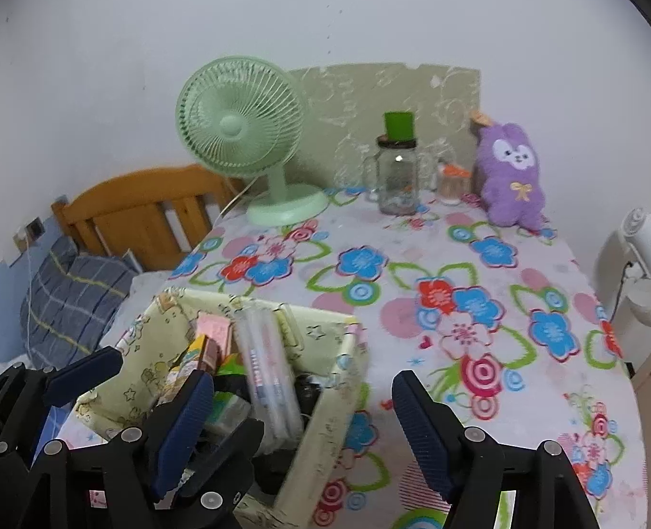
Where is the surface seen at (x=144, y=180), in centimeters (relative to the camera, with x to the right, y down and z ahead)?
(-51.8, -26.1, 71.9)

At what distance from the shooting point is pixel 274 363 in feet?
0.602

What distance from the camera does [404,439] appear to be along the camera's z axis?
0.216 m

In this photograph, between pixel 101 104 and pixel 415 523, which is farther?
pixel 101 104

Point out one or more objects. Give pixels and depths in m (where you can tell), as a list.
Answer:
- clear plastic pack (269,377)
- fabric bin (338,401): 0.165 m

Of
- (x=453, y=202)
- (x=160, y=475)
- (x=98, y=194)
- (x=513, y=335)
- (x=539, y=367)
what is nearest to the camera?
(x=160, y=475)

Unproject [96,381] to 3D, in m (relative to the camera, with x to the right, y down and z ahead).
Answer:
(-0.128, 0.063, 0.119)

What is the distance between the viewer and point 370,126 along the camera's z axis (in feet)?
1.898

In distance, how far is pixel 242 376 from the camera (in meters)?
0.201

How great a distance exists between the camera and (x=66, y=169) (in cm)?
76.9

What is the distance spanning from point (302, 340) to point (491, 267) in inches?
12.28

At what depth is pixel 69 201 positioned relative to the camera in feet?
2.851

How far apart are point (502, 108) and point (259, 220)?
0.566 meters

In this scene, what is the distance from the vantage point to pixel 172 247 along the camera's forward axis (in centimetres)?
86.6

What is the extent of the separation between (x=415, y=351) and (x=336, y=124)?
1.639 ft

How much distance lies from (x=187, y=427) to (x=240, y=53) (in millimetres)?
694

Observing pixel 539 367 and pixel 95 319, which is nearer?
pixel 539 367

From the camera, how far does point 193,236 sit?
32.32 inches
